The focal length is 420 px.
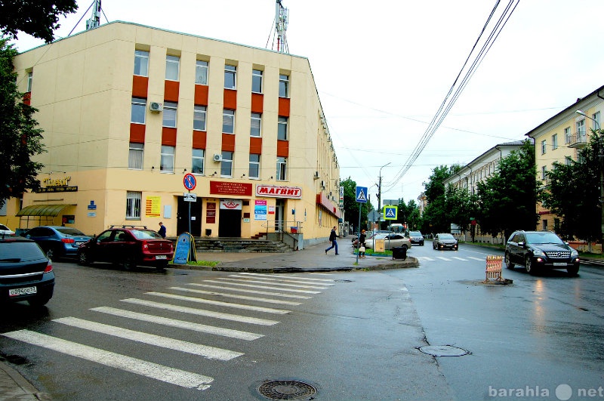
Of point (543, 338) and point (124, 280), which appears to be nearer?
point (543, 338)

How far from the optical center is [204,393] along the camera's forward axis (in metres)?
4.25

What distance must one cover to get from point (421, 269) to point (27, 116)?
2682cm

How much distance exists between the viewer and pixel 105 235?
1780 cm

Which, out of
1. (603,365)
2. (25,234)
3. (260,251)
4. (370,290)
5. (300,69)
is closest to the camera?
(603,365)

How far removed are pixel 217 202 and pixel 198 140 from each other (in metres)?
4.52

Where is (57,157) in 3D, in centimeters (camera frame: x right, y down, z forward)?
(-1770, -312, 3045)

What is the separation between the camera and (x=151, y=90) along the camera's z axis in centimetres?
2878

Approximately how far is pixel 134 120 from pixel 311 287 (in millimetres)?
21508

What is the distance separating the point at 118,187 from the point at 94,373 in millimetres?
24698

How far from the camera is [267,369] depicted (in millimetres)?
5004

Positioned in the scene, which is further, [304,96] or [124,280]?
[304,96]

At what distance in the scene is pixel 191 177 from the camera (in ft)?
59.0

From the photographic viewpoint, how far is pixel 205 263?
723 inches

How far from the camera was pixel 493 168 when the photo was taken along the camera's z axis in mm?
68312

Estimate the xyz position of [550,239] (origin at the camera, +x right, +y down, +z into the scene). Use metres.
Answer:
(10.24, 1.59, 17.34)

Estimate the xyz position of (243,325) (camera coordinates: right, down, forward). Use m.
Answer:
(-1.00, 2.12, 7.17)

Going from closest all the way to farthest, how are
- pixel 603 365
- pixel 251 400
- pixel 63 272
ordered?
pixel 251 400 → pixel 603 365 → pixel 63 272

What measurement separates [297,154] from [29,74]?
2250 cm

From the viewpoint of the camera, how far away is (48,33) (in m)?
10.8

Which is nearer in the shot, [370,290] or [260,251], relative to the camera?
[370,290]

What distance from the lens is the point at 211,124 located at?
29.8 meters

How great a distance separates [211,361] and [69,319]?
3.78m
